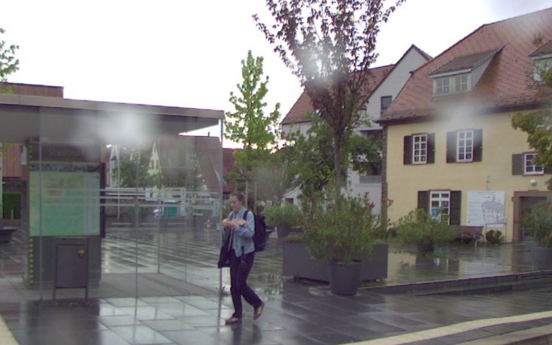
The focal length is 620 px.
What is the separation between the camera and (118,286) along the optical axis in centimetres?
1032

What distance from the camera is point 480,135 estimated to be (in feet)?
108

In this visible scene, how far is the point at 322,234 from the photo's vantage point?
10.5 meters

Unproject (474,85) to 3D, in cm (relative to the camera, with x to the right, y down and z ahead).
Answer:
(1022, -428, 3453)

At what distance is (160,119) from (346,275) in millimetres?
4022

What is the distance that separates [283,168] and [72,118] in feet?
85.3

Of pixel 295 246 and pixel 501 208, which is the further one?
pixel 501 208

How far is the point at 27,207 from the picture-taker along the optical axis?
32.1ft

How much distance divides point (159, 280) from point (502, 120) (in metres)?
24.8

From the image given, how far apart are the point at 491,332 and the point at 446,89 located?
29.8 meters

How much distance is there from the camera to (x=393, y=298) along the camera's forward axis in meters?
10.5

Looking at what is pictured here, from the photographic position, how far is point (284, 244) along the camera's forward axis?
1273cm

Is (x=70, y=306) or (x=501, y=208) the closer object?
(x=70, y=306)

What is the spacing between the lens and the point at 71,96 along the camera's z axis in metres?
9.07

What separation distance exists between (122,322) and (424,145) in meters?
34.2

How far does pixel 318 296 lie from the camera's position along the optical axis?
33.6 feet

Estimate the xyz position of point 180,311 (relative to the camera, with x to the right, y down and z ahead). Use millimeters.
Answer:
(-1314, 1831, 8341)

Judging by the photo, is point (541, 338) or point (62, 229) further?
point (62, 229)

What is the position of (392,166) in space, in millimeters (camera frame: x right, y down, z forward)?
(6566, -278, 36819)

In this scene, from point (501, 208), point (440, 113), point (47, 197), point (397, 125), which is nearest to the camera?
point (47, 197)

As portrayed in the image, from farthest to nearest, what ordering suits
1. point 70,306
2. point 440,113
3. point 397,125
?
point 397,125 → point 440,113 → point 70,306

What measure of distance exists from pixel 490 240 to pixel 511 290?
58.0 feet

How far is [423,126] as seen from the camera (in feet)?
116
